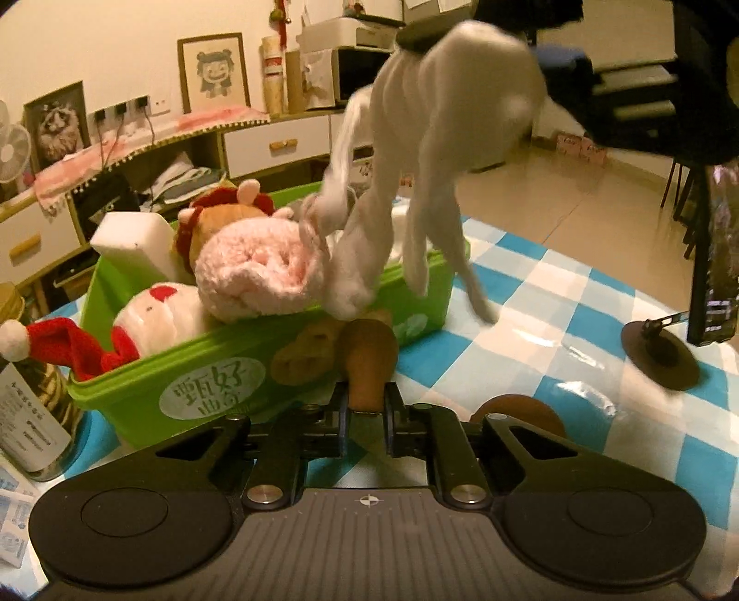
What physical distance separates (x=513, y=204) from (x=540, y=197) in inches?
11.11

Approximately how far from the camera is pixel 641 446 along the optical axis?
145 millimetres

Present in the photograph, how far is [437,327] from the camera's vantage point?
24.1 centimetres

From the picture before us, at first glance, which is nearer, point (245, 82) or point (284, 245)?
point (284, 245)

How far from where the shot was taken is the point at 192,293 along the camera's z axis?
16.4 centimetres

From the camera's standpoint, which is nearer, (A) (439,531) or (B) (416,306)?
(A) (439,531)

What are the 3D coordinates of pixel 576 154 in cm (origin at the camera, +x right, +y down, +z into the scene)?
(199.6, -151.4, 262.0)

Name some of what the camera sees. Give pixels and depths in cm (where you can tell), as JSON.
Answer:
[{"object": "pink plush", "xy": [254, 273], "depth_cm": 12.4}, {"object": "phone stand", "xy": [661, 352], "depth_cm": 20.0}, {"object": "milk carton", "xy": [9, 504]}, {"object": "lion toy", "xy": [222, 217], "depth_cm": 19.3}, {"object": "green bin", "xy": [139, 384], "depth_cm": 12.7}, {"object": "brown round coaster", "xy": [522, 412]}]

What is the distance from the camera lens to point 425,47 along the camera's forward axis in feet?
0.24

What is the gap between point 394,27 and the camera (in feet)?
3.84

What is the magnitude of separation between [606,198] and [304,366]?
241.0cm

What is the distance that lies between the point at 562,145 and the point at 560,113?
37.3cm

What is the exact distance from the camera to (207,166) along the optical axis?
3.446 feet

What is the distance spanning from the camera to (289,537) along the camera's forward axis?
0.05 metres

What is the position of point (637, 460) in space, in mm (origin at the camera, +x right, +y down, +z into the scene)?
(153, 84, 139)

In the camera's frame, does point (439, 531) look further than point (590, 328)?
No

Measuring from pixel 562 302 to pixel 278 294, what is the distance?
24.5cm

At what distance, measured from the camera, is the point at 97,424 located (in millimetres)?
173
